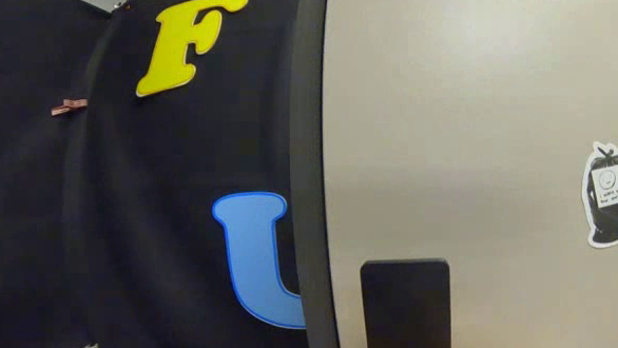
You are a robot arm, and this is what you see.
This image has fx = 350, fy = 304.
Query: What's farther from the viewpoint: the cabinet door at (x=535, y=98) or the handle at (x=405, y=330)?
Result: I'd go with the cabinet door.
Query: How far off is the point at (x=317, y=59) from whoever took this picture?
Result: Approximately 157 millimetres.
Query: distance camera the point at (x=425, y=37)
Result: The camera is 143 millimetres from the point at (x=425, y=37).
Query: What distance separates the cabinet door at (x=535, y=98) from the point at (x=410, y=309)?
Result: About 116 millimetres.
